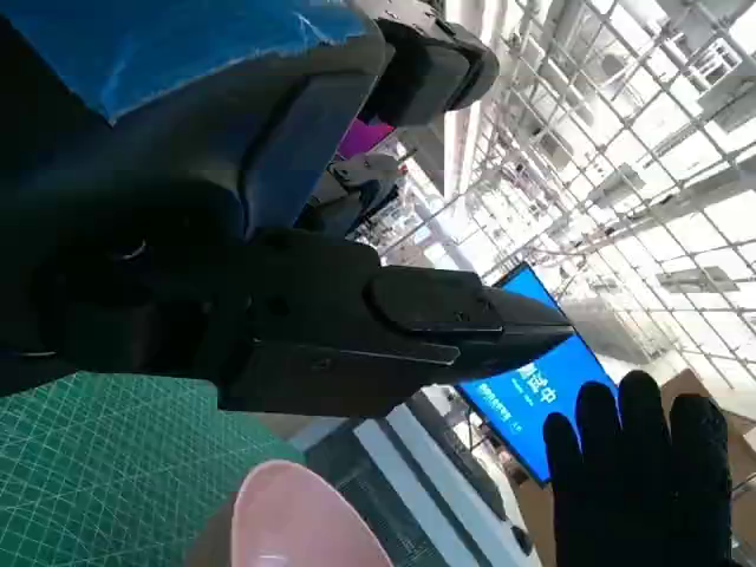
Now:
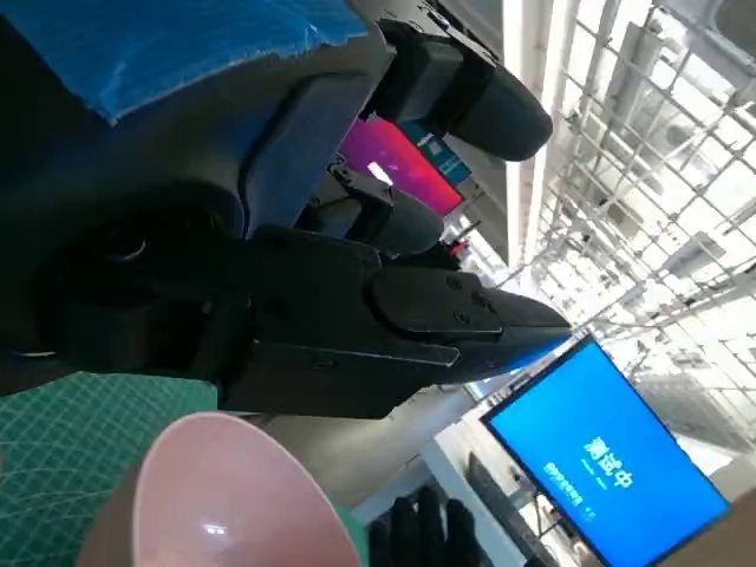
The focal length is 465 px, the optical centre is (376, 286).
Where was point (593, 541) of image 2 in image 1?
[518, 451]
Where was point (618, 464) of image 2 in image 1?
[544, 382]
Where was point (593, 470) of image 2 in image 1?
[522, 389]
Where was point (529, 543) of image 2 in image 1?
[462, 457]
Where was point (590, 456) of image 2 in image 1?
[519, 376]
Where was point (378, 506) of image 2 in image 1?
[315, 433]
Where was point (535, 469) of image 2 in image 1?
[470, 390]
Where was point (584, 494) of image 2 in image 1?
[512, 410]
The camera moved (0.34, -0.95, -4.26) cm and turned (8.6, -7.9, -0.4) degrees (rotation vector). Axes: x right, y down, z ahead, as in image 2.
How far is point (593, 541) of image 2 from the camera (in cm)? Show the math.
Match in image 1: (518, 451)
Lens distortion: small
Without the rotation = (518, 451) rotated by (-8.6, 7.9, 0.4) degrees = (603, 548)
Parallax in x = 603 - 593 = 10 px
Pixels from centre = 603 - 376 = 227 px
Depth = (focal length * move right - pixels from centre * move ahead) / parallax = (465 * 0.34 - 227 * (-4.26)) / 10 = (158.1 - (-967.02)) / 10 = 1125.12 / 10 = 112.5 cm
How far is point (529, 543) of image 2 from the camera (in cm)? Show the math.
Match in image 1: (462, 457)
Lens distortion: small
Without the rotation = (462, 457) rotated by (-8.6, 7.9, 0.4) degrees = (538, 551)
Parallax in x = 538 - 529 = 9 px, too small to triangulate
Estimated depth ~ 108.7 cm
